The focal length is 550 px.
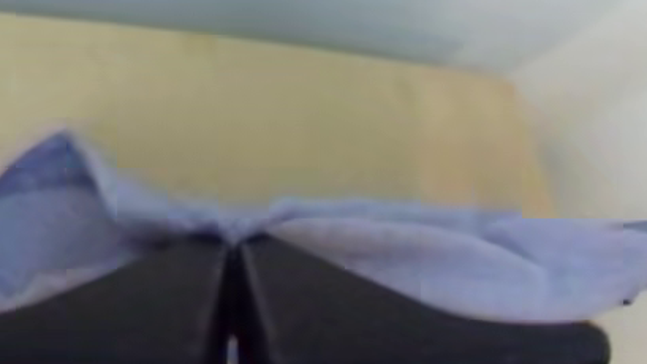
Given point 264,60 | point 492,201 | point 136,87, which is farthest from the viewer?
point 492,201

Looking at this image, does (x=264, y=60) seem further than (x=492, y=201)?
No

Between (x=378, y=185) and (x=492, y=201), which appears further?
(x=492, y=201)

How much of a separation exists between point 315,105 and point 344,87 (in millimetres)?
58

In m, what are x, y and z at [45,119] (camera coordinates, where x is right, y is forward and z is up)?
(-0.236, 0.421, 0.049)

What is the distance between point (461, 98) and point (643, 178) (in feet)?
4.62

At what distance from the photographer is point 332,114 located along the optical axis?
63.1 cm

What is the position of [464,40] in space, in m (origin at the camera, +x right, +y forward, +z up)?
(0.269, 0.976, 0.255)

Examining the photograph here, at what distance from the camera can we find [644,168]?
179.2 cm

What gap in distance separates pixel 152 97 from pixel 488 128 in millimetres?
540

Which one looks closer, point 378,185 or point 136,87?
point 136,87

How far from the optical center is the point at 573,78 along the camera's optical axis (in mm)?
1358

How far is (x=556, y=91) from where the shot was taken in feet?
4.63

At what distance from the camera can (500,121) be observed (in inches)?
33.97

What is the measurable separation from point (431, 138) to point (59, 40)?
19.10 inches

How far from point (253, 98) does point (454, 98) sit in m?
0.36

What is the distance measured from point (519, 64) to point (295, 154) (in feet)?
2.59

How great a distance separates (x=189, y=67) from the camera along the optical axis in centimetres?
53.0

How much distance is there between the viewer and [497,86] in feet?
2.95

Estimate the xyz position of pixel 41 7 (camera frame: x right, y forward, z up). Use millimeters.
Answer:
(-346, 584, 211)

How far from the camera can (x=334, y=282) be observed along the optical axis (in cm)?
7.1

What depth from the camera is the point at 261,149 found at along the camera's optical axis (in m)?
0.55

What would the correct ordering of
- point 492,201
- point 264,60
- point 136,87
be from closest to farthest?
1. point 136,87
2. point 264,60
3. point 492,201
